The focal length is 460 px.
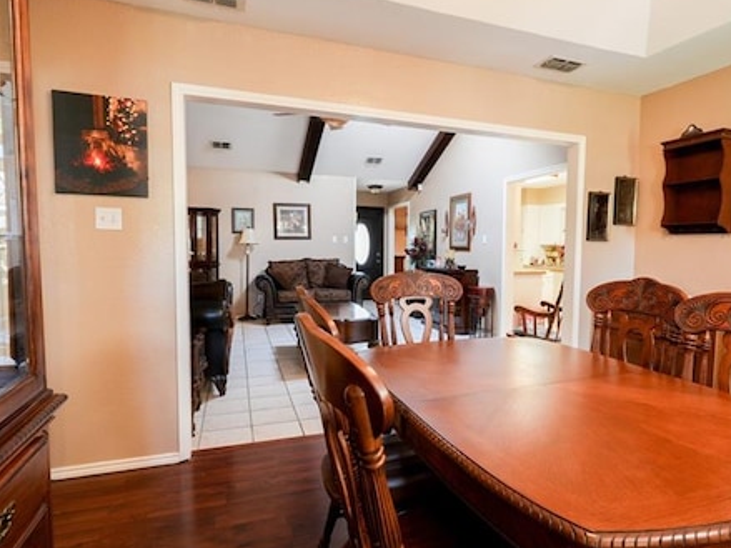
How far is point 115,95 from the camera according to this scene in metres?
2.52

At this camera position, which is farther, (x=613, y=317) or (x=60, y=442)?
(x=60, y=442)

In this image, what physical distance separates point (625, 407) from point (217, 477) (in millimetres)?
2065

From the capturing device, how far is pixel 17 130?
1.17 m

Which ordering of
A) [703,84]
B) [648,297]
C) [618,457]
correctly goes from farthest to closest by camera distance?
[703,84] → [648,297] → [618,457]

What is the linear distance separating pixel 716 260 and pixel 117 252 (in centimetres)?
364

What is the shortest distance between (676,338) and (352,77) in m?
2.29

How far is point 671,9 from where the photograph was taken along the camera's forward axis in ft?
8.08

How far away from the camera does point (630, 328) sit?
6.17 ft

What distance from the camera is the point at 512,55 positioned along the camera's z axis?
2.85 metres

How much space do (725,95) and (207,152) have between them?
6.50 metres

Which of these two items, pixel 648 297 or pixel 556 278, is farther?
pixel 556 278

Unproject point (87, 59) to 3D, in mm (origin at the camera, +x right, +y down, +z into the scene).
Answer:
(-1341, -1057, 2493)

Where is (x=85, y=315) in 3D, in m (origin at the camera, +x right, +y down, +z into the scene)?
(-1.38, 0.21, 2.55)

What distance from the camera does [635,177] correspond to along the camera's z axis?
3.48 meters

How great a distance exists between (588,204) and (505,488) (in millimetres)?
3114

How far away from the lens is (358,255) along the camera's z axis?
35.3 ft

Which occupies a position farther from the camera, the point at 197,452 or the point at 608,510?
the point at 197,452

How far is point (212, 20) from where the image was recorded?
8.67 ft

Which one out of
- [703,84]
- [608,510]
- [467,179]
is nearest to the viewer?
[608,510]

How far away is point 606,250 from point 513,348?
2.01m

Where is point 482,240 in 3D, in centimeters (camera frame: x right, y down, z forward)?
(163, -46, 620)

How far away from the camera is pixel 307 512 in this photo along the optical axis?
2.14 metres
